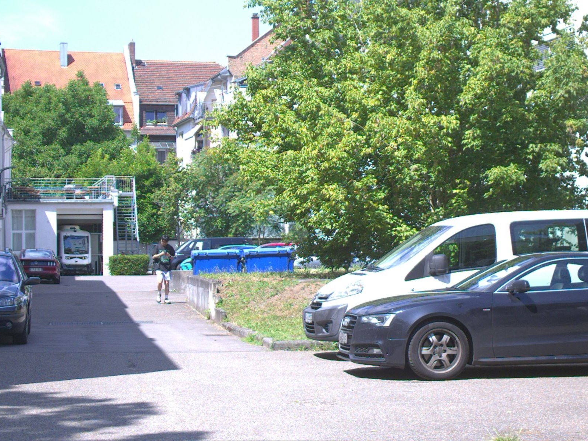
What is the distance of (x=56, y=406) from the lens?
11361 mm

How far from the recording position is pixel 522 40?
2540cm

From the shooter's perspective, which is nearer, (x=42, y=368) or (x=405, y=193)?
(x=42, y=368)

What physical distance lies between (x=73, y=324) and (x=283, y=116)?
648 cm

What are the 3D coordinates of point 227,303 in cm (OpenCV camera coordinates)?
(-133, 166, 2522)

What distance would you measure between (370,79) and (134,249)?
50.7 m

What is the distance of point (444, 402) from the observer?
1176cm

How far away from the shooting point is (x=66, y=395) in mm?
12404

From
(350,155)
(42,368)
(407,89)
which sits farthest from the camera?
(407,89)

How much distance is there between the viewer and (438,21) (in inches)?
1002

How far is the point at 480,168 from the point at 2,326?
1051 centimetres

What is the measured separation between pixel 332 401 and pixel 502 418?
6.45 ft

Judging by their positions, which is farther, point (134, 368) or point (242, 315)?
point (242, 315)

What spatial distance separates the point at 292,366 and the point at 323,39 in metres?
13.1

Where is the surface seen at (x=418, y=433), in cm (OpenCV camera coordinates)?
(94, 160, 952)

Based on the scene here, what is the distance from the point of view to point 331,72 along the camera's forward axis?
27751 mm

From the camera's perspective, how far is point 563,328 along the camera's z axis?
43.9 ft

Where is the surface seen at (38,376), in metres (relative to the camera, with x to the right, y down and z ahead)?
(-2.91, 1.77, 14.29)

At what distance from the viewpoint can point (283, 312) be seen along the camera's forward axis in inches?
943

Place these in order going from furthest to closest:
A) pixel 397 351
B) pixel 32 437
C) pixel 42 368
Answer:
1. pixel 42 368
2. pixel 397 351
3. pixel 32 437

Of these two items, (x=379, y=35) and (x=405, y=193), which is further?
(x=379, y=35)

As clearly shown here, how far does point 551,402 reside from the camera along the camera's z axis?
11.6 meters

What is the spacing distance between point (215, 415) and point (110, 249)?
61573 millimetres
